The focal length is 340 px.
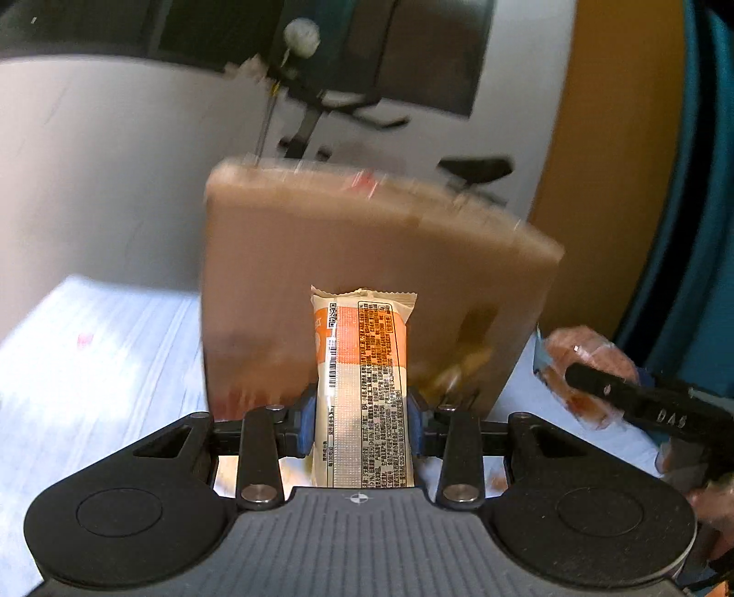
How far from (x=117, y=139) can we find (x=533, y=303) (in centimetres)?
122.2

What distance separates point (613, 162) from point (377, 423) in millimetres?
795

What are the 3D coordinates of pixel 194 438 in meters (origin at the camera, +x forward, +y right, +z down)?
(0.075, -0.045, 0.035)

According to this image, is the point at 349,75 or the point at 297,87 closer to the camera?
the point at 297,87

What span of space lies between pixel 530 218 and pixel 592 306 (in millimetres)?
264

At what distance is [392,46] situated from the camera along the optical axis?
4.439ft

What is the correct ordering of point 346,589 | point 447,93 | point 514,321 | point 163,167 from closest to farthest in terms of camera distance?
point 346,589
point 514,321
point 163,167
point 447,93

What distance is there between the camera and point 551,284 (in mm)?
287

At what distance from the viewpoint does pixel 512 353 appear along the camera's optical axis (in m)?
0.320

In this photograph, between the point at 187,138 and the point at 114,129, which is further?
the point at 187,138

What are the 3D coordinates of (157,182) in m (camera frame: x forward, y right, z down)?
(1.024, -0.767, -0.446)

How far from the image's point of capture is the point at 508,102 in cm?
110.7

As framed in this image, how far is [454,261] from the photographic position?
9.94 inches

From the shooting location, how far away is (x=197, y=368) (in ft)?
1.089

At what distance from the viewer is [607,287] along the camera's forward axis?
2.158 ft

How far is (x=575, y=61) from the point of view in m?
0.519

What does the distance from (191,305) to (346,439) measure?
0.412 metres
